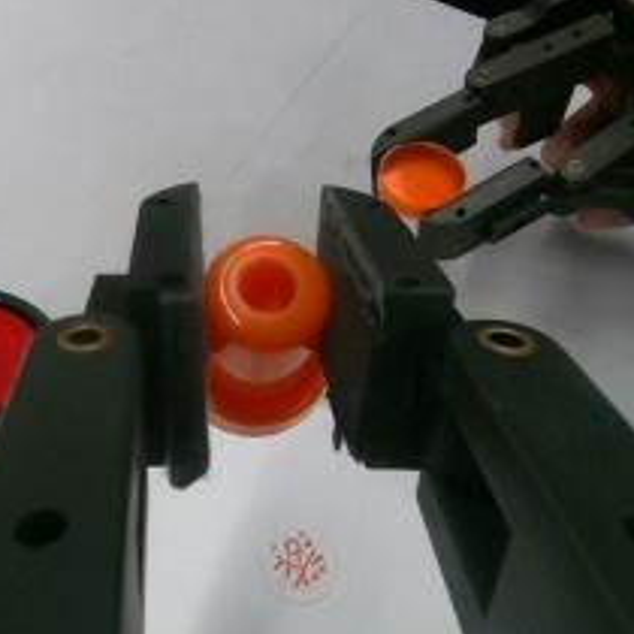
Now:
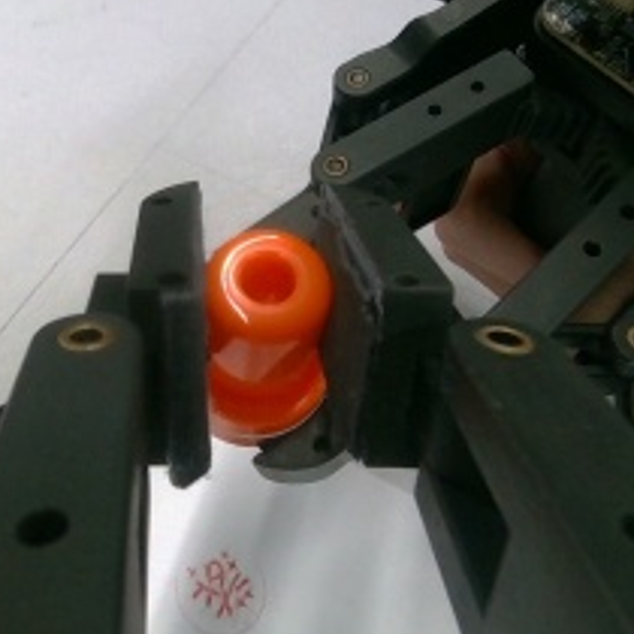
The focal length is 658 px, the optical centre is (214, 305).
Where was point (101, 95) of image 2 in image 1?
[186, 119]
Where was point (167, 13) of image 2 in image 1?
[244, 42]
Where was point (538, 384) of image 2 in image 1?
on the gripper
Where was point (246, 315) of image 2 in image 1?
moved
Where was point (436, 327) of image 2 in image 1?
on the gripper
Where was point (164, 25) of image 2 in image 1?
[242, 54]
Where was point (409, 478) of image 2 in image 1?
hidden
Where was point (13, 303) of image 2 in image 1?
hidden
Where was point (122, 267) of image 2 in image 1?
hidden
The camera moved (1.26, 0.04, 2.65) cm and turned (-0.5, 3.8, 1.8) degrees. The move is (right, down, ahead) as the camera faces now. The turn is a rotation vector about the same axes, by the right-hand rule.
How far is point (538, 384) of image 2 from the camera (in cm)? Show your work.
Same point in image 1: it moves with the camera, so can't triangulate
Depth ≈ 6.9 cm
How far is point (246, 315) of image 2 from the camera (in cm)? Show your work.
Same point in image 1: it moved, so can't triangulate
Depth ≈ 9.7 cm
